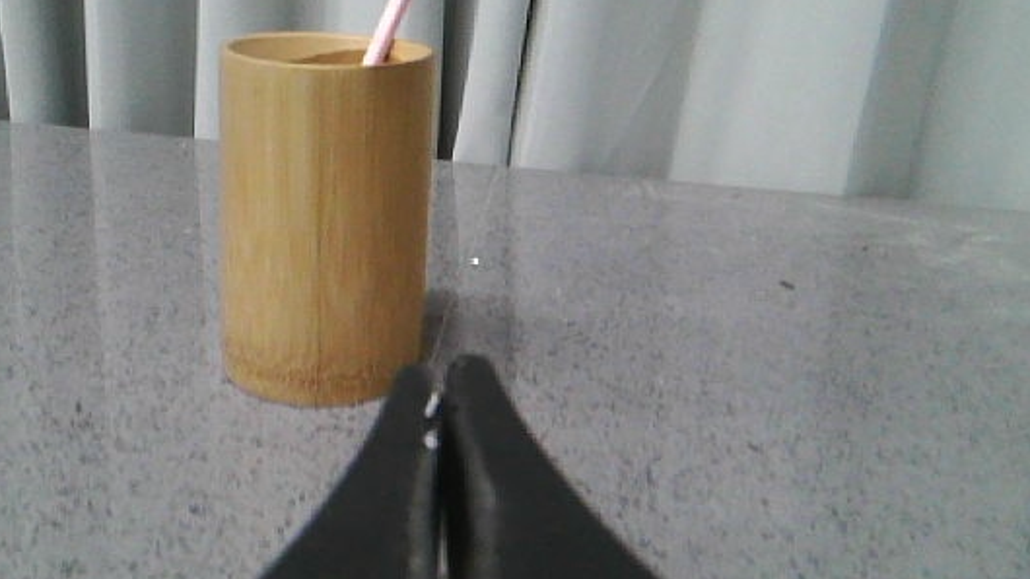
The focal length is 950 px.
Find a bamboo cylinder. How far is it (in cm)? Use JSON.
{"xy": [323, 136], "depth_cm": 32.2}
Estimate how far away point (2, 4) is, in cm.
72.0
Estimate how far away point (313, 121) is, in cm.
32.1
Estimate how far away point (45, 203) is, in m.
0.561
